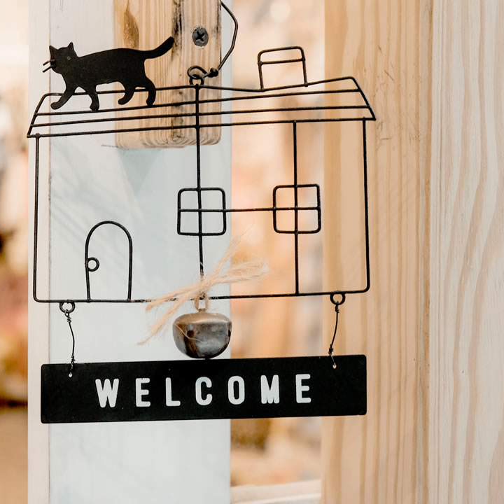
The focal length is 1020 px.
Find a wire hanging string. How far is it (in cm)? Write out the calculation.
Position in the image: (336, 325)
Opposite edges: (332, 367), (340, 294)
Size in pixels = √((340 − 332)² + (367 − 294)²) = 73 px
Physical size ≈ 4.5 cm
Distance from the camera = focal length × physical size ÷ size in pixels = 1020 × 4.5 ÷ 73 = 62.9 cm
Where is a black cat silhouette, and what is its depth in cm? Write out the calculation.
Position in the image: (104, 71)
Opposite edges: (44, 71), (171, 50)
Size in pixels = √((171 − 44)² + (71 − 50)²) = 129 px
Physical size ≈ 7.2 cm
Distance from the camera = focal length × physical size ÷ size in pixels = 1020 × 7.2 ÷ 129 = 56.9 cm
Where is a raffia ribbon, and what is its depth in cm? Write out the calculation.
Position in the image: (206, 285)
Opposite edges: (141, 344), (264, 261)
Size in pixels = √((264 − 141)² + (344 − 261)²) = 148 px
Physical size ≈ 8.5 cm
Distance from the camera = focal length × physical size ÷ size in pixels = 1020 × 8.5 ÷ 148 = 58.6 cm
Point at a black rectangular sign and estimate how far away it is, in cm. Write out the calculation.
Position in the image: (204, 390)
Opposite edges: (40, 395), (366, 385)
Size in pixels = √((366 − 40)² + (395 − 385)²) = 326 px
Physical size ≈ 19.2 cm
Distance from the camera = focal length × physical size ÷ size in pixels = 1020 × 19.2 ÷ 326 = 60.1 cm
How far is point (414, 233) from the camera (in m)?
0.733
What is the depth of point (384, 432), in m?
0.741
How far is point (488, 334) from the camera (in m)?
0.681
